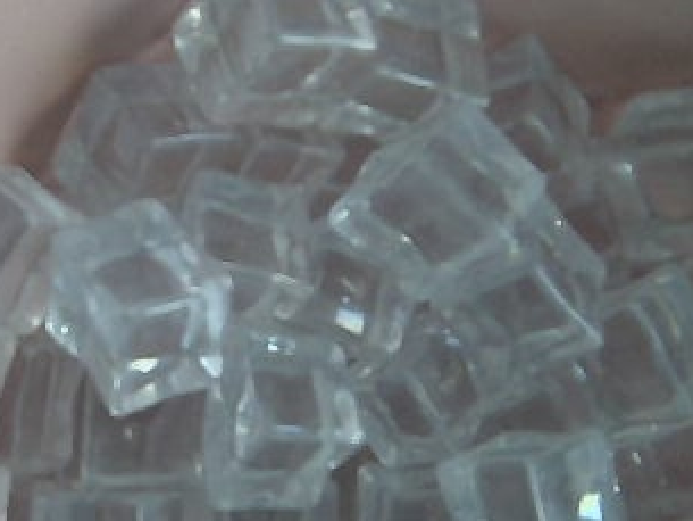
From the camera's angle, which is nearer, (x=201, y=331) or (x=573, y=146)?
(x=201, y=331)

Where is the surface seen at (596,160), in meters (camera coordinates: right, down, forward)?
(0.043, -0.017, 0.190)

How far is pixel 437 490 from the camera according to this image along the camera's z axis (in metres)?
0.182

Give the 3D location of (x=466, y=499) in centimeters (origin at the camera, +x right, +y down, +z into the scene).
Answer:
(2.0, 4.1, 18.2)

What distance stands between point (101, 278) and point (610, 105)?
0.094m

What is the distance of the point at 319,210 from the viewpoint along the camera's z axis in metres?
0.178

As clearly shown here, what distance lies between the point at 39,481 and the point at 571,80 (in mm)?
114

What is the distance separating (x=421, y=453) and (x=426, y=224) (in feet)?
0.130

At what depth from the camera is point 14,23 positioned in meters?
0.137

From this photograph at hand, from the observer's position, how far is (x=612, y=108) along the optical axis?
19.2 cm

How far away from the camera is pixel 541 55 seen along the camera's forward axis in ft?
0.609

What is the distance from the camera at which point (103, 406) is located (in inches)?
6.55

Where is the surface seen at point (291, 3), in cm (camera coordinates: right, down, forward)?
(-0.8, -3.9, 16.1)

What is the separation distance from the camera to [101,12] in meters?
0.150

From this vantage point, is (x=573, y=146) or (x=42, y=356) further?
(x=573, y=146)

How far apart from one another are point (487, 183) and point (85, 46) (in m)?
0.069

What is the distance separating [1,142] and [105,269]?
0.085 ft

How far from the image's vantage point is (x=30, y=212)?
6.12 inches

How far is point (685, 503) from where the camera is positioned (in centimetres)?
18.9

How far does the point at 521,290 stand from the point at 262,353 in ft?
0.150

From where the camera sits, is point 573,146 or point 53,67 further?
point 573,146
